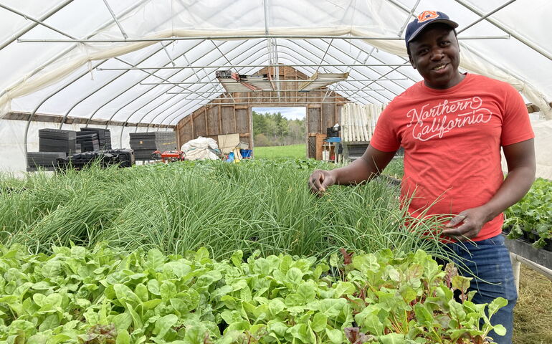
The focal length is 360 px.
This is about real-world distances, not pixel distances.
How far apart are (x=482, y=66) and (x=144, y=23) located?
5568 mm

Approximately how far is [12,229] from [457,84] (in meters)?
1.97

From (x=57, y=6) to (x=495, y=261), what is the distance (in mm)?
5820

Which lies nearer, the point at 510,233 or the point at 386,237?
the point at 386,237

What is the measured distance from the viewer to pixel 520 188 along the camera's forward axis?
1.26 m

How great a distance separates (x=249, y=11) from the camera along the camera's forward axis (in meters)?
7.39

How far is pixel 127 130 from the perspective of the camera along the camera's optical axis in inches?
539

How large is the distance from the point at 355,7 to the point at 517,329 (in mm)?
5034

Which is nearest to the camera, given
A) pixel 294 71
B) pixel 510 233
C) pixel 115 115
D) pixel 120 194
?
pixel 120 194

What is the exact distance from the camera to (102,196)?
1.82 meters

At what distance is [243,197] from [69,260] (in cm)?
71

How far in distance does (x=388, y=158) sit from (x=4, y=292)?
4.86ft

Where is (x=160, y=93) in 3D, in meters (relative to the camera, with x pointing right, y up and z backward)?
(-4.27, 2.89, -13.23)

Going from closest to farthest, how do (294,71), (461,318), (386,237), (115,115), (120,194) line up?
1. (461,318)
2. (386,237)
3. (120,194)
4. (115,115)
5. (294,71)

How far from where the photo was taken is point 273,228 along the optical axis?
1309 mm

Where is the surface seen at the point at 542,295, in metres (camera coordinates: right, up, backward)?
(2.44, -1.13, -3.29)

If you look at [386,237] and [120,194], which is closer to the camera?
[386,237]

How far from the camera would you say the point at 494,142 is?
1296 millimetres

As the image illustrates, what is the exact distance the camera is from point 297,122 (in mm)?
32750

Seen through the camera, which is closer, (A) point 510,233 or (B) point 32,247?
(B) point 32,247

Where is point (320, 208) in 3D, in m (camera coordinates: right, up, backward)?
(0.18, -0.15, -1.45)

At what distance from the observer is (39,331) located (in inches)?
28.2

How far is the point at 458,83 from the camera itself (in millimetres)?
1396
